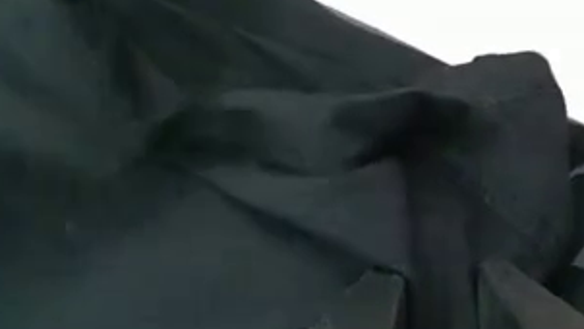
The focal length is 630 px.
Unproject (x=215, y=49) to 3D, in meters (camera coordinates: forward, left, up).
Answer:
(0.149, 0.017, 0.027)

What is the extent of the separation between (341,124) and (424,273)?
34 mm

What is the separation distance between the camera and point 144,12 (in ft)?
0.494

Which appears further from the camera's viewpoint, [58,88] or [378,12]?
[378,12]

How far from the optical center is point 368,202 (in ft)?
0.390

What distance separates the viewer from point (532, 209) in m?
0.112

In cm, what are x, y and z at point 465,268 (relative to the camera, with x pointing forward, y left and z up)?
(10.9, -3.1, -1.9)

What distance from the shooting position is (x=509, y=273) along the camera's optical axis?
0.306 feet

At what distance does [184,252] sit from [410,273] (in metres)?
0.048

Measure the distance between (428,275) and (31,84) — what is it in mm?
81

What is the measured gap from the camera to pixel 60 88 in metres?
0.126

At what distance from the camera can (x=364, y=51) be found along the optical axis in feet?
0.483

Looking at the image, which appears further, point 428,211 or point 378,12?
point 378,12

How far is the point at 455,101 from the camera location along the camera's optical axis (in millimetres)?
120

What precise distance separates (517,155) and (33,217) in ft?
0.331

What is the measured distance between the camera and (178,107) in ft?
0.457

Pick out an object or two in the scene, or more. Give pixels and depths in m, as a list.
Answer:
- garment (144, 200): 0.138 m

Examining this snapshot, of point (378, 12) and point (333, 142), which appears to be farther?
point (378, 12)
